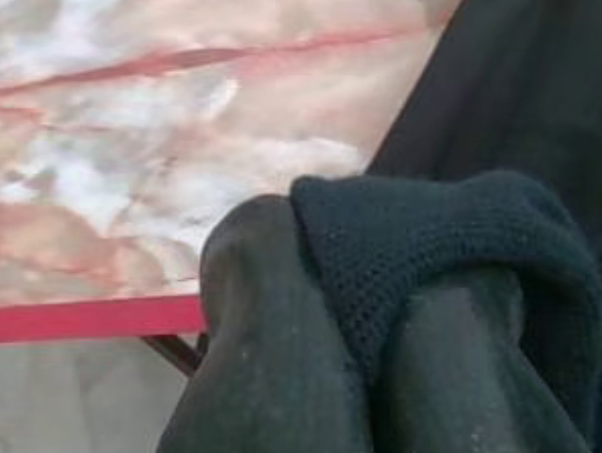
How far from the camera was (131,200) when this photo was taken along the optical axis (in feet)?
0.886

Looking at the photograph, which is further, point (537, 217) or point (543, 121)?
point (543, 121)

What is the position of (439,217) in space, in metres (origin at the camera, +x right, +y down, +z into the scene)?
(0.013, -0.001, 0.080)

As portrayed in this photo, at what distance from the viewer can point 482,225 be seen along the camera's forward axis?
0.262 feet

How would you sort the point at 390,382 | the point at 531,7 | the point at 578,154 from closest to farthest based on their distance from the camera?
the point at 390,382, the point at 578,154, the point at 531,7

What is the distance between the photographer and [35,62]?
366mm

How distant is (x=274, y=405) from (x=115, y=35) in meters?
0.333

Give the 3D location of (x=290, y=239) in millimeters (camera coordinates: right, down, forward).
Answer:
(-1, 1, 82)

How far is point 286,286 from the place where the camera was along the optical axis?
0.247 ft

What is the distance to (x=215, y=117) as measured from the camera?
11.76 inches

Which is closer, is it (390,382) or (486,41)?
(390,382)

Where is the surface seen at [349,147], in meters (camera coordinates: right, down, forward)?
(0.016, -0.025, 0.267)

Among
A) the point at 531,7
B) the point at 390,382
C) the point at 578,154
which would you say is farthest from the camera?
the point at 531,7

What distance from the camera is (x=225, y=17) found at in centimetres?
36.3

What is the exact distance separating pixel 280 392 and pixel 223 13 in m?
0.321

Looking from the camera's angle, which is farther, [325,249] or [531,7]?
[531,7]

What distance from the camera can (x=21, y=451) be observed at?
1113 mm

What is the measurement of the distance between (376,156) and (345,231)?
0.536 ft

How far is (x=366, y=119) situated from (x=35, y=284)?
11.9 cm

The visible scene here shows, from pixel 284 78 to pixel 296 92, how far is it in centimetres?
1.3

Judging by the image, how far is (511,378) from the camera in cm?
6.9

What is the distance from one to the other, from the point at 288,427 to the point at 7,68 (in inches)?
13.56

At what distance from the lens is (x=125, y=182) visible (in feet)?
0.912
